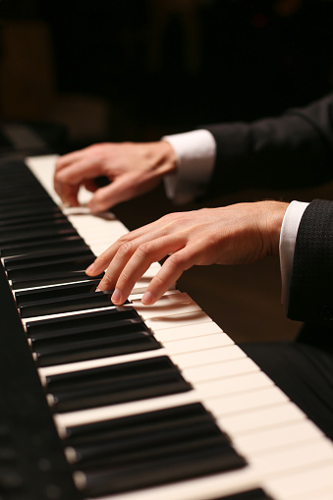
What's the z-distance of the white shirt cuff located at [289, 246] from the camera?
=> 24.4 inches.
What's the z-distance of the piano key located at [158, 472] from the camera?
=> 17.1 inches.
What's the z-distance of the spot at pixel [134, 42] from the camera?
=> 34.9 inches.
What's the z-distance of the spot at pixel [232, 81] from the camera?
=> 33.2 inches.
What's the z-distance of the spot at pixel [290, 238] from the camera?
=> 24.2 inches.
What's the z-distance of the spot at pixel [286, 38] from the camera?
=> 32.4 inches.
